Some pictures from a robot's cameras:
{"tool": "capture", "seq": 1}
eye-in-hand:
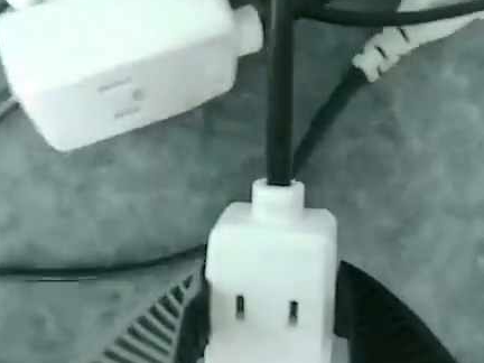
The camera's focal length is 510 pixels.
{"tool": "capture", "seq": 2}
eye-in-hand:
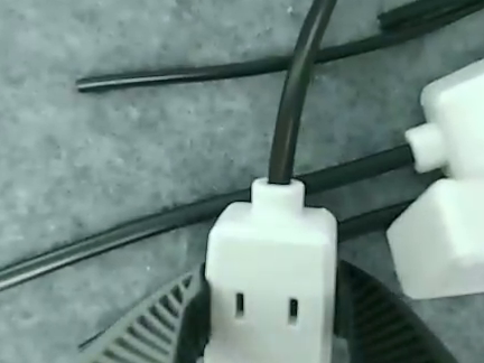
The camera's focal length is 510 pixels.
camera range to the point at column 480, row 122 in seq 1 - 15 cm
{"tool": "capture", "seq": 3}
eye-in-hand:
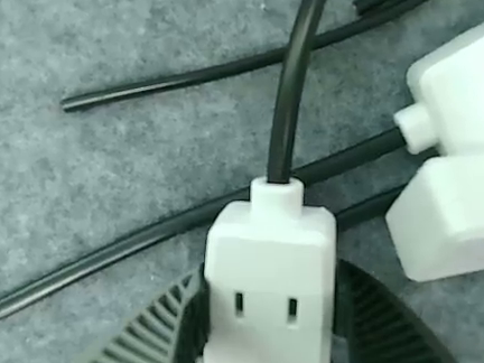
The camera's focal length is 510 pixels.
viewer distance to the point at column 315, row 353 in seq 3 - 11 cm
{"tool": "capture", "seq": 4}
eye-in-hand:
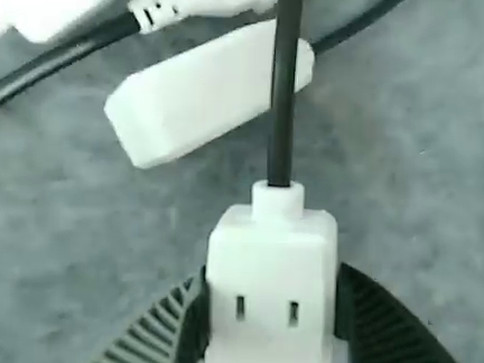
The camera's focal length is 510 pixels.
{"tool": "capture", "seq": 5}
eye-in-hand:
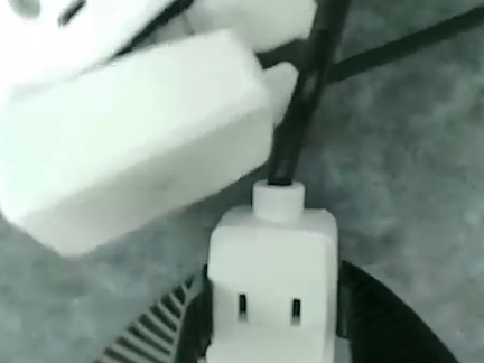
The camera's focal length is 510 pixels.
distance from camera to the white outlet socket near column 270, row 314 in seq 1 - 11 cm
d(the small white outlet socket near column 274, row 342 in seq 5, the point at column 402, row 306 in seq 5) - 3 cm
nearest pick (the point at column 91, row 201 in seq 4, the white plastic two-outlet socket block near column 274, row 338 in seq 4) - the white plastic two-outlet socket block near column 274, row 338 in seq 4
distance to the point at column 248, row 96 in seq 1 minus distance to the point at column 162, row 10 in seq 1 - 2 cm
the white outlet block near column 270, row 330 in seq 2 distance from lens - 11 cm
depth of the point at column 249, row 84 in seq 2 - 11 cm
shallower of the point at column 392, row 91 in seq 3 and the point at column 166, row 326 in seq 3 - the point at column 166, row 326 in seq 3
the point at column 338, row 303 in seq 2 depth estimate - 11 cm
